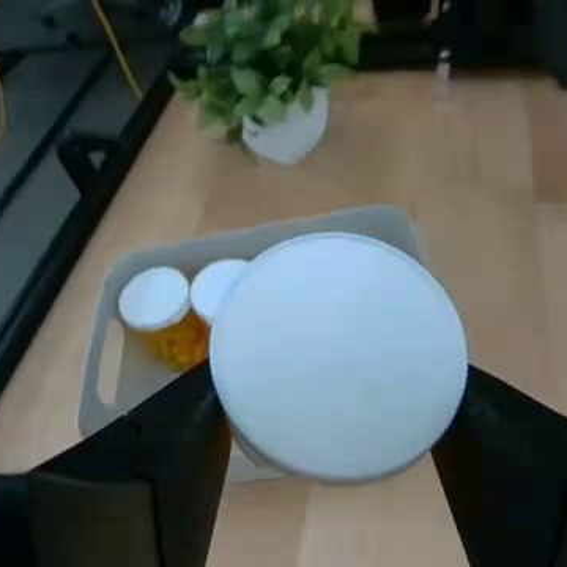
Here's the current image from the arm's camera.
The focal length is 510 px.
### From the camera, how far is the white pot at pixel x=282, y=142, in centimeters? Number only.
44.1

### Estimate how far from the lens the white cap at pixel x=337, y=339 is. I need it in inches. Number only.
3.5

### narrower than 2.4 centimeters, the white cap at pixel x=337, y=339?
No.

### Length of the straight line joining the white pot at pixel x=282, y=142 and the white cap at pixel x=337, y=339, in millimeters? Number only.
377

